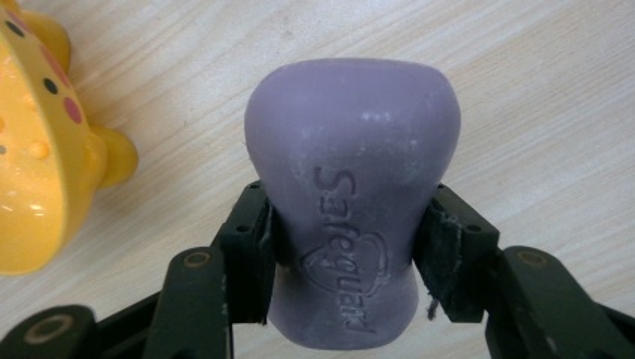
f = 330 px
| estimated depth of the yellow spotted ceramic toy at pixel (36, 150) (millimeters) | 139 |
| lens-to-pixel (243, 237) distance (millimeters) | 70 |
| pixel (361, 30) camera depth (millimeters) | 154 |
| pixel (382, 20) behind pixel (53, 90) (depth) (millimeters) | 39 |
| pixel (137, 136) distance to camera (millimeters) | 162 |
